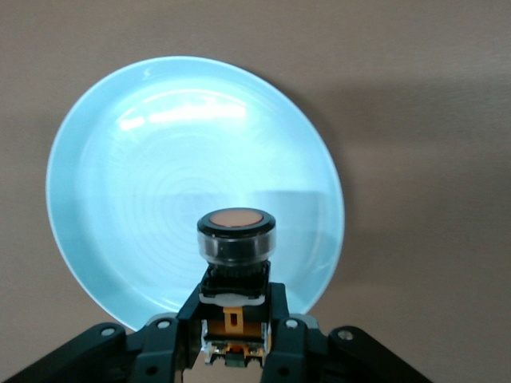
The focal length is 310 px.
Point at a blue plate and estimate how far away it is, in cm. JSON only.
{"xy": [174, 140], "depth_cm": 18.6}
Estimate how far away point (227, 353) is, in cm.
12.9
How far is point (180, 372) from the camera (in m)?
0.086
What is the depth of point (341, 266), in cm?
20.1
